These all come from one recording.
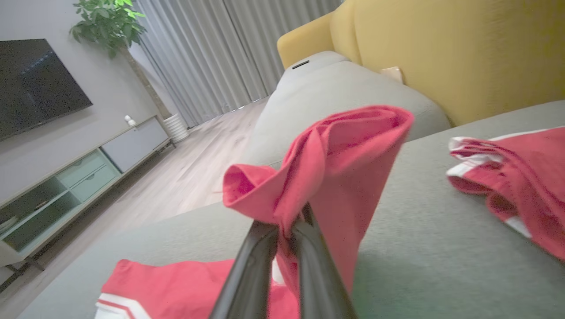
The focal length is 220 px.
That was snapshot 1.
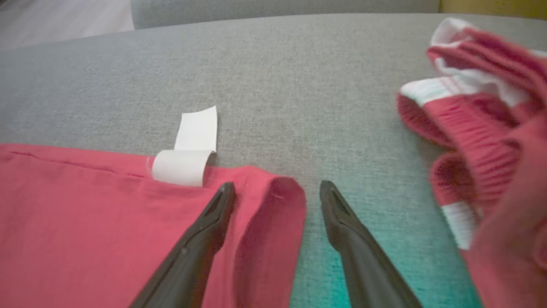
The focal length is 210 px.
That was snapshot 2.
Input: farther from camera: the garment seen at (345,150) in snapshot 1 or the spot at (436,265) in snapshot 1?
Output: the spot at (436,265) in snapshot 1
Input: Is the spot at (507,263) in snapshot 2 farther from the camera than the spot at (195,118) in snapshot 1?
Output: no
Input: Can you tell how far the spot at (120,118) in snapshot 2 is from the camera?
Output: 14.8 cm
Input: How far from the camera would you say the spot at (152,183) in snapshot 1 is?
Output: 206.6 cm
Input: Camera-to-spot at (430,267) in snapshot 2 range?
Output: 9.2 cm
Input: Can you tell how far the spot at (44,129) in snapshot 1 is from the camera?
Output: 188.5 cm
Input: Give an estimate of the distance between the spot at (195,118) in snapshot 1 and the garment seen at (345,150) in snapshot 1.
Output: 432.0 cm
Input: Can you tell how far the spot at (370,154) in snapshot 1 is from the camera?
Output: 11.3 cm
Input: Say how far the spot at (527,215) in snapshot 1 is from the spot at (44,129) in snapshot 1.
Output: 295.7 cm
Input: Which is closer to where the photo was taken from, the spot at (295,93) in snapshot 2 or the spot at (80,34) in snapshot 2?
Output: the spot at (295,93) in snapshot 2
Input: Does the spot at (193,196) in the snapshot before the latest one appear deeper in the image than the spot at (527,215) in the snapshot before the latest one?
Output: yes
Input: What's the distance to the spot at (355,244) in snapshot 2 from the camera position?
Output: 7.1 cm
